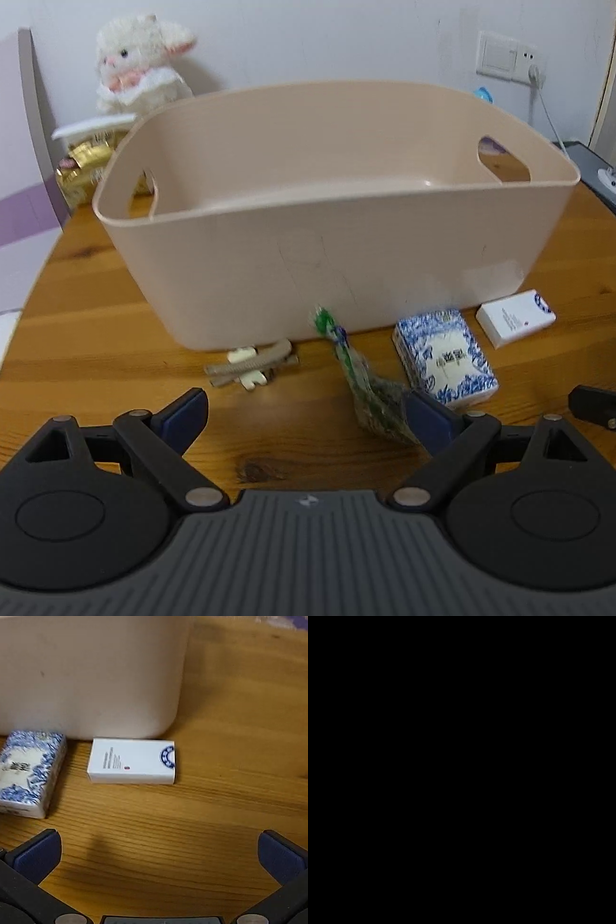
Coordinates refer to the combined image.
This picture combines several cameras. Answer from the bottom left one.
longest extent of the white box seen at <133, 760> = 2 in.
the wooden table seen at <269, 727> distance from viewpoint = 10 in.
depth of the white box seen at <133, 760> = 8 in.
